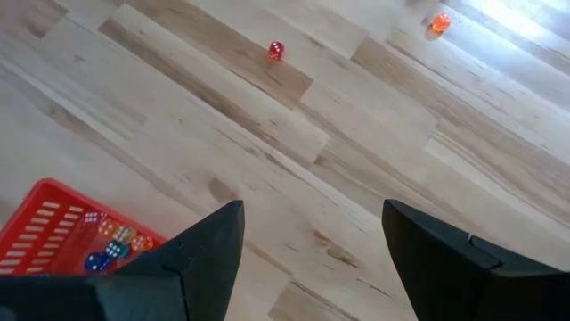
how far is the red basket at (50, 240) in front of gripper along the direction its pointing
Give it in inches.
4.3 in.
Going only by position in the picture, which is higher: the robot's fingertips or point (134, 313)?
In the picture, the robot's fingertips appear higher than point (134, 313).
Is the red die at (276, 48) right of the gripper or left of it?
I'm going with left.
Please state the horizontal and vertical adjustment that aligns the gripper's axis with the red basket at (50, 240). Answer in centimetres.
Move the gripper 21.7 cm to the left and 9.5 cm down.
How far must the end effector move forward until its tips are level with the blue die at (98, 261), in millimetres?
Around 106 mm to go.
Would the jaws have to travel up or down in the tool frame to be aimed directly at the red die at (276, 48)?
In the end effector's frame, pointing straight at the red die at (276, 48) requires the gripper to move up.
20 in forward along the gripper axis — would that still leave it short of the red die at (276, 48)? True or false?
false
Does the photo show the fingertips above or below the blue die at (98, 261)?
The fingertips appear above the blue die at (98, 261) in the photo.
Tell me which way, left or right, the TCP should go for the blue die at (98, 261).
For the blue die at (98, 261), it's left.
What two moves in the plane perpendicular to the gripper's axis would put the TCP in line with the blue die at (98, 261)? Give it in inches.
To line the gripper up with the blue die at (98, 261) in its own frame, it should move 7.0 in to the left and 4.5 in down.
